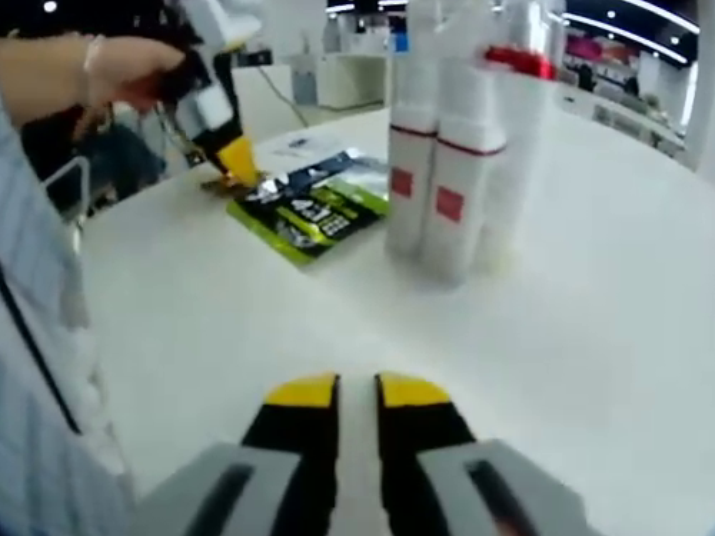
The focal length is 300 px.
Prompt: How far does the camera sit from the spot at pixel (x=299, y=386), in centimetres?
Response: 10.0 centimetres, roughly.

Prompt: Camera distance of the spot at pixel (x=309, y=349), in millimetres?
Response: The camera is 144 millimetres from the spot at pixel (x=309, y=349).

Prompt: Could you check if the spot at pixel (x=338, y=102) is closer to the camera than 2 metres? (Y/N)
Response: N

